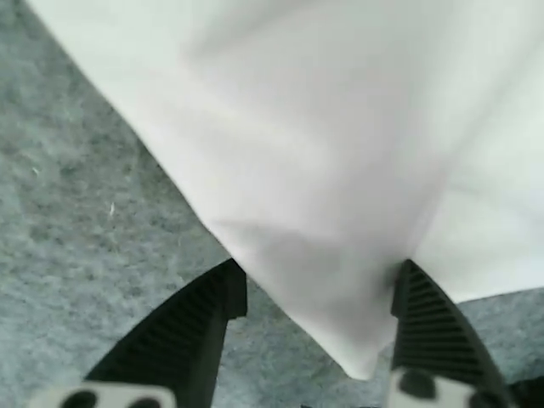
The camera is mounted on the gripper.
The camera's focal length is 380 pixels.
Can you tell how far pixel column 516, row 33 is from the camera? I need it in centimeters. 9.2
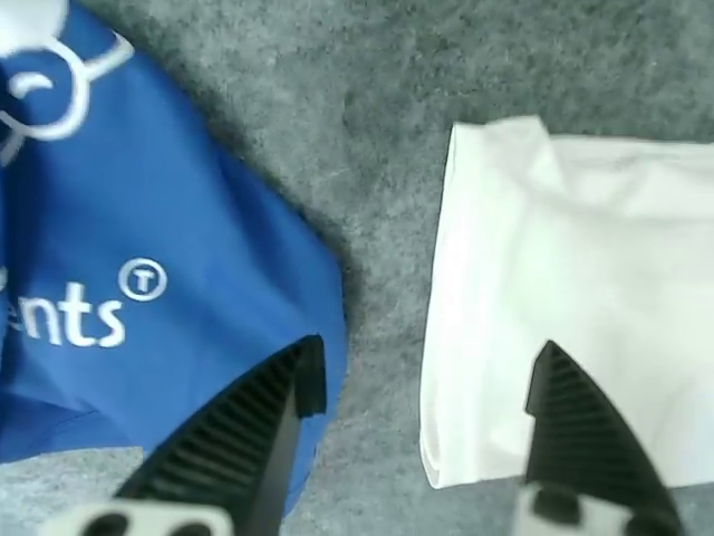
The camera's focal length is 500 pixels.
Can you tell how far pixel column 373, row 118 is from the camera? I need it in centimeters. 15.4
